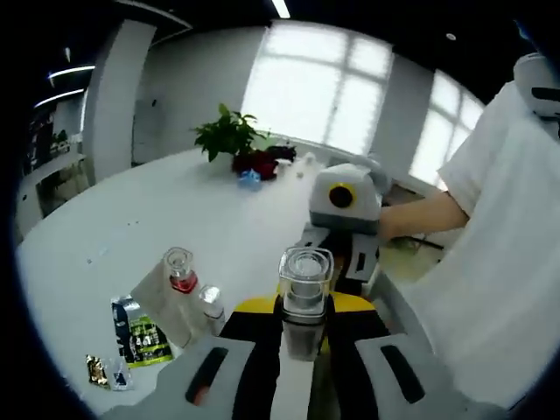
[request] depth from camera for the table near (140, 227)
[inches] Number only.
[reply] 16.4
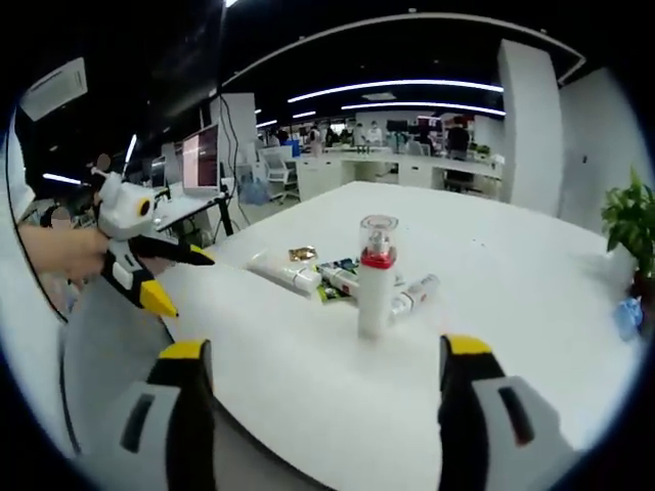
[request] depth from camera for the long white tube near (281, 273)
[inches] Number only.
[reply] 16.1
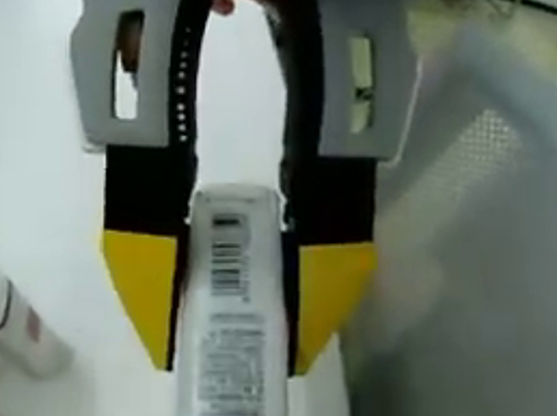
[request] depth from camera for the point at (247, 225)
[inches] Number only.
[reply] 5.2
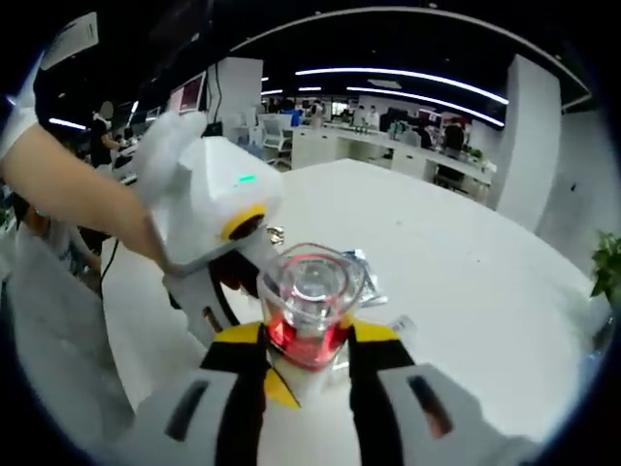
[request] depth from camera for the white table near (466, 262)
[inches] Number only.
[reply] 13.5
